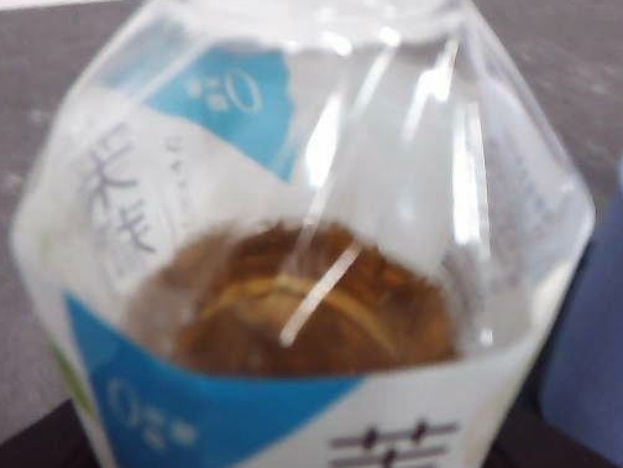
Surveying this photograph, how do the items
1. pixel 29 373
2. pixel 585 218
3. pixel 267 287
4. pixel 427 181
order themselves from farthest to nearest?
1. pixel 427 181
2. pixel 585 218
3. pixel 29 373
4. pixel 267 287

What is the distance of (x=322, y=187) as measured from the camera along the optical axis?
1.177ft

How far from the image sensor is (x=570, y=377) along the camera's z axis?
0.671 feet

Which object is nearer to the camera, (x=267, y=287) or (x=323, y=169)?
(x=267, y=287)

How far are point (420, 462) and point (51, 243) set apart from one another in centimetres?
27.3

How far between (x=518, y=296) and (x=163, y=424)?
26.2 centimetres

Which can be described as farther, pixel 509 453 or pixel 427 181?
pixel 427 181

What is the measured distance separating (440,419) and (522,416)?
25 millimetres

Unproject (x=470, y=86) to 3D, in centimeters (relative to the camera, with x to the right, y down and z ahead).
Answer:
(12.9, -12.0, 45.9)

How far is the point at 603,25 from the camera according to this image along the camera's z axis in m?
0.539

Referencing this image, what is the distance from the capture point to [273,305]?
19.7 centimetres

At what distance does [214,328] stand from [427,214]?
165 mm

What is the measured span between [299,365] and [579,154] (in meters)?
0.279

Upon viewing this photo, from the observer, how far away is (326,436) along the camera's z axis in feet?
0.197

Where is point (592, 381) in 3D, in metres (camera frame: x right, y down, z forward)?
(0.093, 0.049, 0.193)

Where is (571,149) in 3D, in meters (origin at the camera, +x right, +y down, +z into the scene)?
(0.174, -0.057, 0.384)

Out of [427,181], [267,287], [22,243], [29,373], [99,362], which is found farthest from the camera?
[427,181]

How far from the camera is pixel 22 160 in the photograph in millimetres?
342

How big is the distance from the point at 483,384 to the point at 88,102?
1.258ft

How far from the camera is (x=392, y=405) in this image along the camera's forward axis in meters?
0.063

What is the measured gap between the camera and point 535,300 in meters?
0.291

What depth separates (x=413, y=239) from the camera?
32.5 cm

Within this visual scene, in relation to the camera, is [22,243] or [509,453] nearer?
[509,453]
